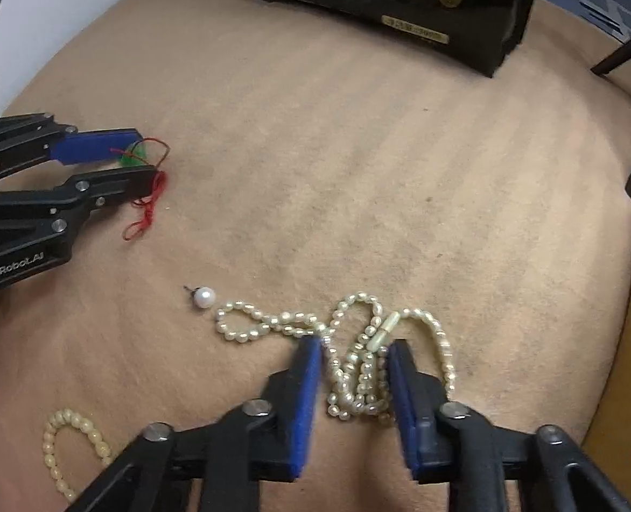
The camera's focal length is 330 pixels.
Operator: Depth of the pearl stud earring from the viewer? Give it in mm. (Use "not visible" if it's out of view.)
Robot: 128 millimetres or so.
Operator: Give me the range from the camera to point (116, 353). Give it in mm.
Robot: Roughly 128 millimetres.
